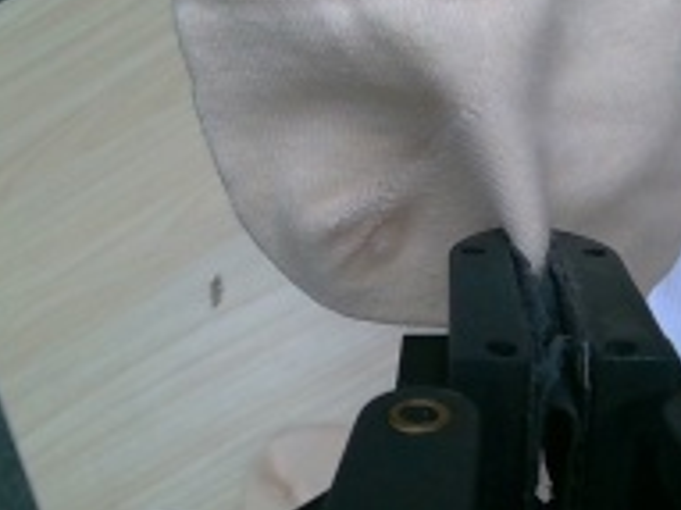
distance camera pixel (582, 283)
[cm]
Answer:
Approx. 9.4 centimeters
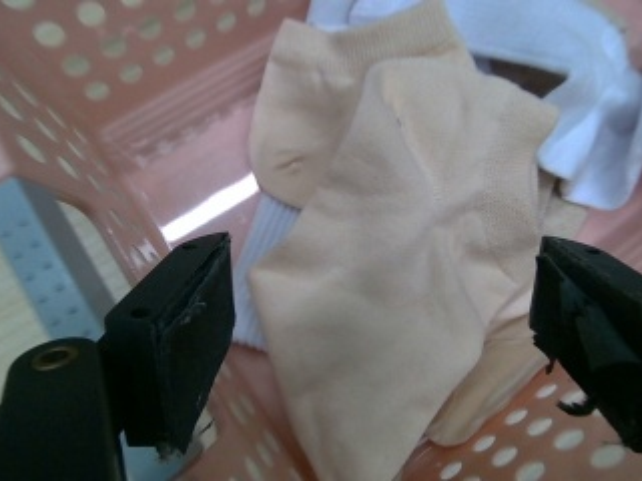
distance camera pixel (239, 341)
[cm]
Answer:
Approx. 16.8 centimeters
